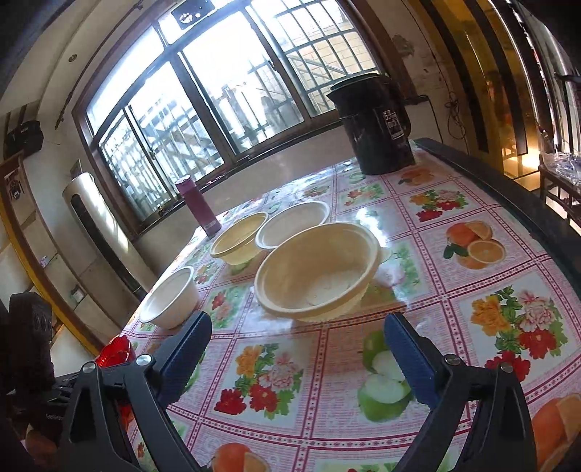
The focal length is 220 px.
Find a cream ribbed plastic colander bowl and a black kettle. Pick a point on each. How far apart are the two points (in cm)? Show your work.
Cream ribbed plastic colander bowl: at (316, 271), depth ≈ 30.2 cm
Black kettle: at (376, 125), depth ≈ 42.7 cm
Difference across the image ≈ 34.5 cm
Depth difference = 42.7 − 30.2 = 12.5 cm
Total distance = √(difference across the image² + depth difference²) = √(34.5² + 12.5²) = 36.7 cm
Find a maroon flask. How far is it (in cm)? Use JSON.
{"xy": [199, 205], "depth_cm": 69.5}
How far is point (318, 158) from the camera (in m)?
1.305
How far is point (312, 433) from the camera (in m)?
0.130
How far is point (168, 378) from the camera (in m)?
0.063
